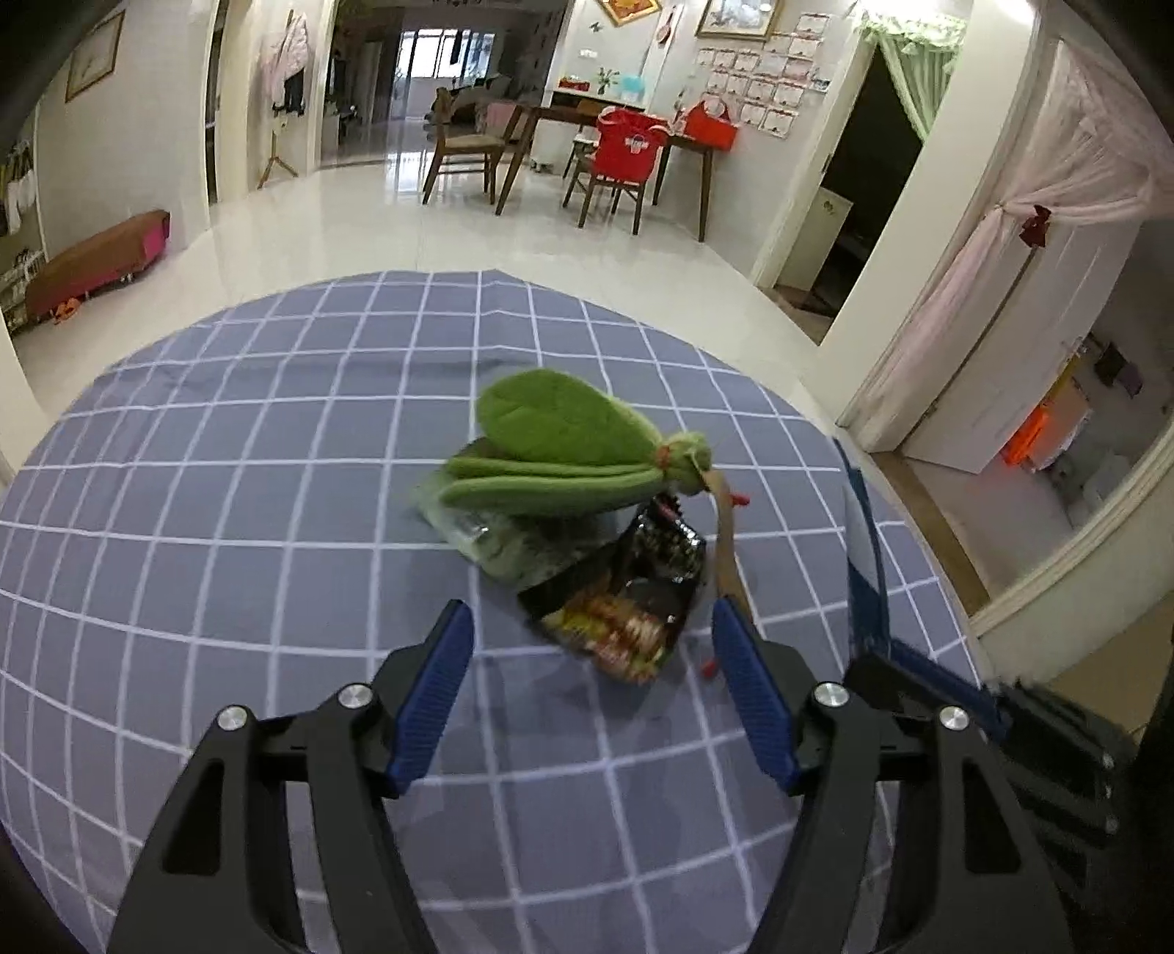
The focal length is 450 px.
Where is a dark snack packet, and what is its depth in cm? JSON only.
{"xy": [617, 607], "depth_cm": 12.5}
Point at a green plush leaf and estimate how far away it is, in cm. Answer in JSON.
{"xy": [577, 422], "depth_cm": 13.6}
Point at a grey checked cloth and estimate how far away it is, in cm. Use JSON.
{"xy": [213, 534], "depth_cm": 11.7}
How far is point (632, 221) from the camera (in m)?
2.606
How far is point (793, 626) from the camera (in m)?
0.147
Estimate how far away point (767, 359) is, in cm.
178.8
